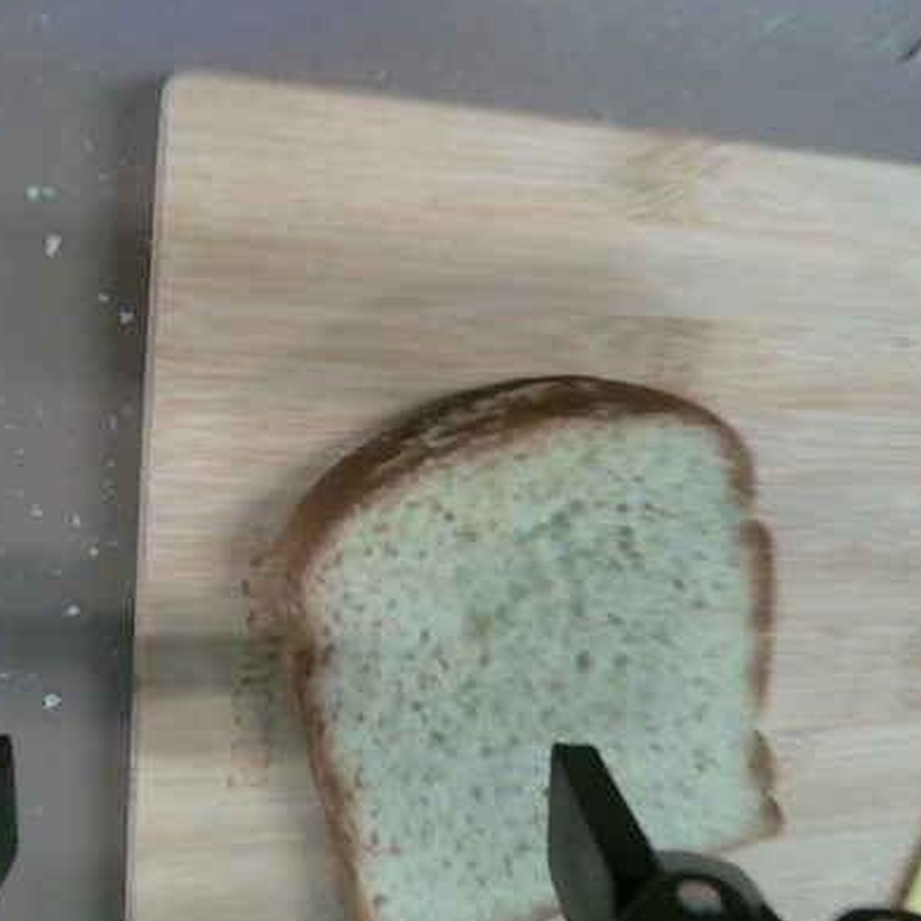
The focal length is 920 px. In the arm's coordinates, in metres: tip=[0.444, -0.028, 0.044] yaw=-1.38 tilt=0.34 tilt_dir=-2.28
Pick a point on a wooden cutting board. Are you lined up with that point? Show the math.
Wooden cutting board: at (368, 257)
Spot straight below the gripper: (258, 639)
Error right in the image ≈ 0.024 m
Error up in the image ≈ 0.083 m
Image right, in the arm's axes = (cos(yaw), sin(yaw)) = (cos(-1.38), sin(-1.38)) = (0.190, -0.982)
Image up, in the arm's axes = (-sin(yaw), cos(yaw)) = (0.982, 0.190)
Move = error right × image right + error up × image up = 0.024 × (0.190, -0.982) + 0.083 × (0.982, 0.190) = (0.086, -0.008) m
Goal = tip + move = (0.444, -0.028) + (0.086, -0.008) = (0.530, -0.036) m
Distance to move = √(0.086² + (-0.008)²) = 0.086 m
Lined up (within 0.02 m)? 0.086 ≥ 0.02, so no
